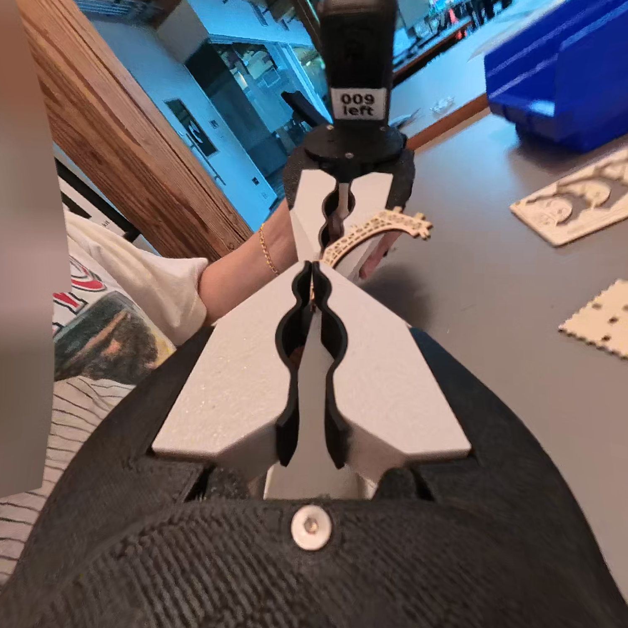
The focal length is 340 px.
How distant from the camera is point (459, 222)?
0.36 metres

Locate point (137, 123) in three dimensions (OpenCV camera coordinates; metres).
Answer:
(-0.397, -0.430, 0.723)

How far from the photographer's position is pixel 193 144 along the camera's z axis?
170.34 inches

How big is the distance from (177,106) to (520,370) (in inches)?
208.91

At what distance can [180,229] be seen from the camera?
31.99 inches

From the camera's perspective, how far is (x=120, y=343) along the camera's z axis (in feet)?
0.96

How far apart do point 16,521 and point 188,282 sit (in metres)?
0.28

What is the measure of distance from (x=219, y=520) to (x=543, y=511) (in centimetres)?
5.2

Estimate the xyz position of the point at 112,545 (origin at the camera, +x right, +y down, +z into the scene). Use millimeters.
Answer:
(-29, 32, 50)

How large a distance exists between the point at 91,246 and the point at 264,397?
0.36 m

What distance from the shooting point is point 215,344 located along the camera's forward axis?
8.9 cm

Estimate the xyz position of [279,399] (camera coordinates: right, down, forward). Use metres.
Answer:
(-0.008, 0.018, 0.075)

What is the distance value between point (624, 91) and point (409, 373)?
37.5 cm

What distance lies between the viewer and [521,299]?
23.6 cm

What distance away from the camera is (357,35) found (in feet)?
0.62

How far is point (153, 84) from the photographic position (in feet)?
12.98

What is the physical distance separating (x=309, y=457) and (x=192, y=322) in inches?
9.97

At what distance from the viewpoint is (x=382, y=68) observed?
0.674 ft
